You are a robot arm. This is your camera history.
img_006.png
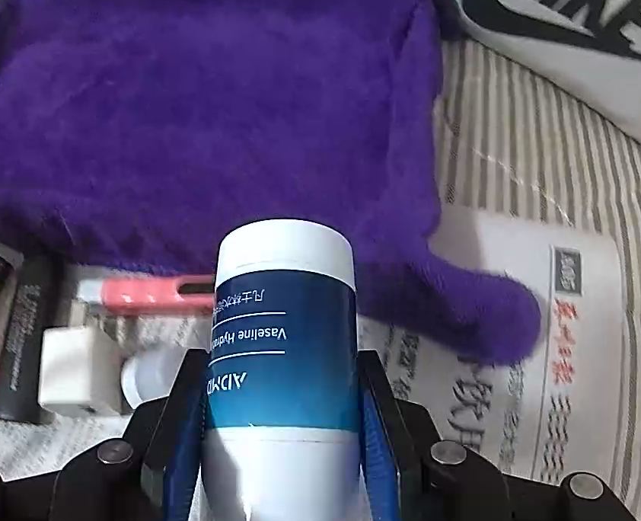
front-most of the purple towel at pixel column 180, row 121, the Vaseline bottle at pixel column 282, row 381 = The Vaseline bottle
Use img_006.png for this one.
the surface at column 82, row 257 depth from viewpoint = 7.4 inches
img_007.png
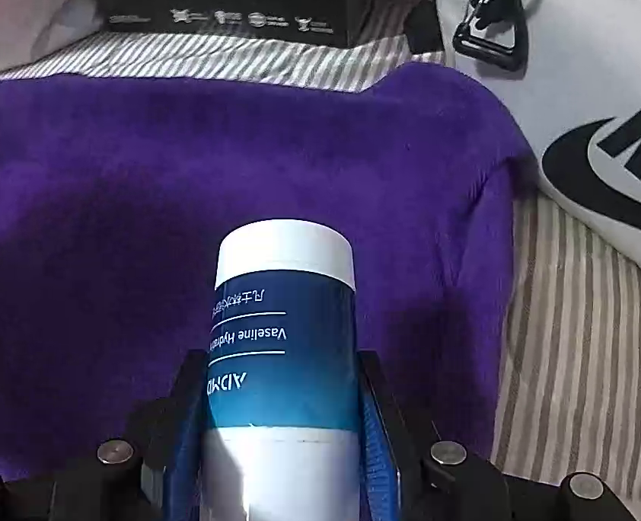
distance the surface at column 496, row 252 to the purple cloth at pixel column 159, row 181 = 6.7 inches
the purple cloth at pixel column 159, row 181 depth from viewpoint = 9.2 inches
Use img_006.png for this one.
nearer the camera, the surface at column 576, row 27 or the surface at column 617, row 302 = The surface at column 617, row 302
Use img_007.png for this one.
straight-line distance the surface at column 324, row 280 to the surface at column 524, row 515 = 2.6 inches
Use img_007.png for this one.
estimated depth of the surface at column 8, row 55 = 12.1 inches
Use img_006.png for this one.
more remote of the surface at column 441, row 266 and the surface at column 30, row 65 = The surface at column 30, row 65
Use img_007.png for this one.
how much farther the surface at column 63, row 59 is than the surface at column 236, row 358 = 9.1 inches
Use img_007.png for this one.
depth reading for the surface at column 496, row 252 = 6.6 inches
